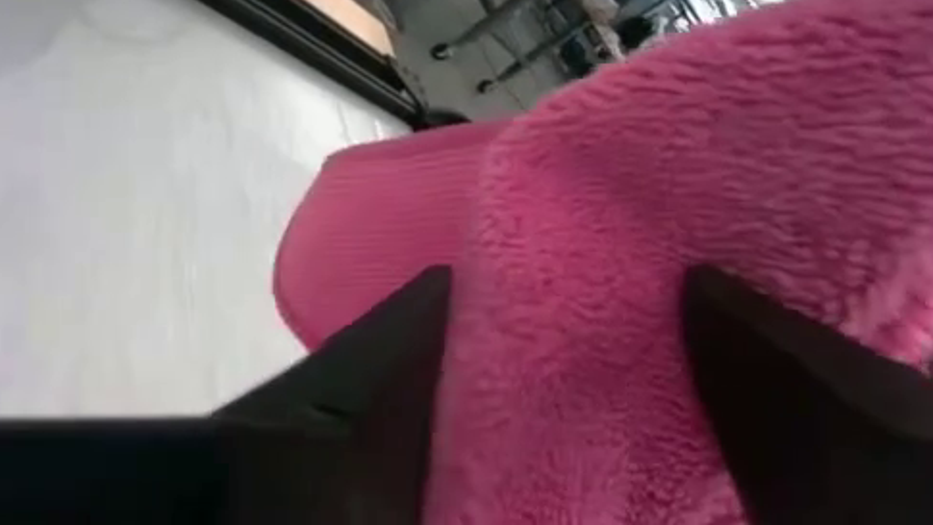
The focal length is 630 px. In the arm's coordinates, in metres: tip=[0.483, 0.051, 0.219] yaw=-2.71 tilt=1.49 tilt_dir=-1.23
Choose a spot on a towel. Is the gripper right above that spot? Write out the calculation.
Towel: pixel (564, 354)
Spot straight below the gripper: (569, 286)
Error right in the image: about 0.002 m
Error up in the image: about -0.013 m
Image right, in the arm's axes = (cos(yaw), sin(yaw)) = (cos(-2.71), sin(-2.71)) = (-0.908, -0.418)
Image up, in the arm's axes = (-sin(yaw), cos(yaw)) = (0.418, -0.908)
Move = error right * image right + error up * image up = 0.002 * (-0.908, -0.418) + (-0.013) * (0.418, -0.908) = (-0.007, 0.011) m
Goal = tip + move = (0.483, 0.051) + (-0.007, 0.011) = (0.476, 0.062) m
Distance to move = sqrt((-0.007)^2 + 0.011^2) = 0.013 m
Lined up (within 0.02 m)? 0.013 < 0.02, so yes
